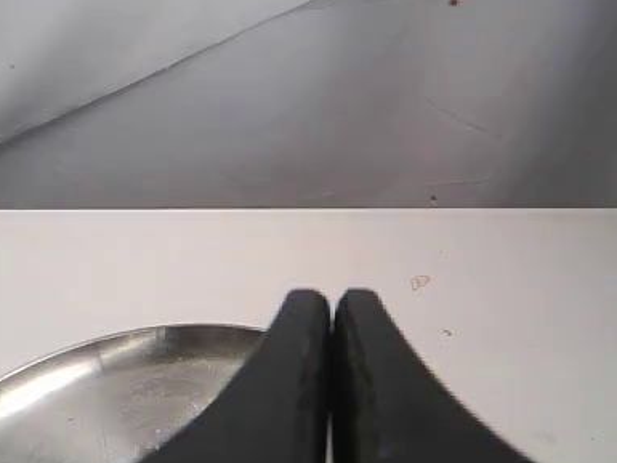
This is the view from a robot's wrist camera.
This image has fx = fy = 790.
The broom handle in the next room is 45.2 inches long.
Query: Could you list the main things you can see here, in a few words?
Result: Metal dish, dark gripper fingers, white tabletop, grey backdrop
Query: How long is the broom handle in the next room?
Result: 45.2 inches
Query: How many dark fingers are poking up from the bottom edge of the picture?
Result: There are two dark fingers.
Query: What's the depth of the plate at (20, 398) in this frame? (in centimetres) Tell me briefly.
Result: About 46.8 cm from the camera.
Query: depth from camera for point (239, 52)
(in centimetres) Tell me briefly.
Result: It's about 78.5 cm away.
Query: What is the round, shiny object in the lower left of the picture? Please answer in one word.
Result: Plate
